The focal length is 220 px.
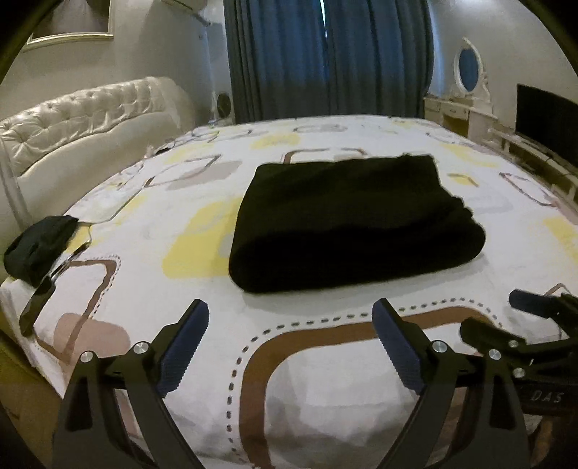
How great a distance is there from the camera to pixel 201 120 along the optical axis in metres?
2.183

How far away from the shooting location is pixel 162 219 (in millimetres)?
373

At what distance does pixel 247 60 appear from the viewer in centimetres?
225.0

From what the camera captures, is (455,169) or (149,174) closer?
(455,169)

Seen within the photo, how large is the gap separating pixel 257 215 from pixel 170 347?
0.583ft

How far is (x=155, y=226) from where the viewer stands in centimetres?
35.5

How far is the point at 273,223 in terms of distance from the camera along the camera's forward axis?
21.1 centimetres

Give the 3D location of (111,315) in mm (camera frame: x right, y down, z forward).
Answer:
(-223, 93, 192)

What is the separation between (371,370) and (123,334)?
0.812ft

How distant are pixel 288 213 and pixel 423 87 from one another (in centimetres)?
359.1

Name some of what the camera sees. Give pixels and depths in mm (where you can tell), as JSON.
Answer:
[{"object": "black pants", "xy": [346, 224], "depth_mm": 198}, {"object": "white tufted headboard", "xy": [83, 122]}, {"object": "bed", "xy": [325, 378], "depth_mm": 141}, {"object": "TV", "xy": [545, 122]}]

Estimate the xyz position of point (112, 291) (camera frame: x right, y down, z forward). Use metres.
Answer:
(-0.248, 0.071, 0.224)

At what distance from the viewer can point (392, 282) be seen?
20.9 centimetres

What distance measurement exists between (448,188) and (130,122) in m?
1.477

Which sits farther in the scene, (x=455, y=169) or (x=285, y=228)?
(x=455, y=169)

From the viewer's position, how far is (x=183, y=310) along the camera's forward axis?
202 millimetres

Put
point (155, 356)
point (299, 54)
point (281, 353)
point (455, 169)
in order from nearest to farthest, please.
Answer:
1. point (155, 356)
2. point (281, 353)
3. point (455, 169)
4. point (299, 54)

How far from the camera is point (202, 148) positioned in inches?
35.84
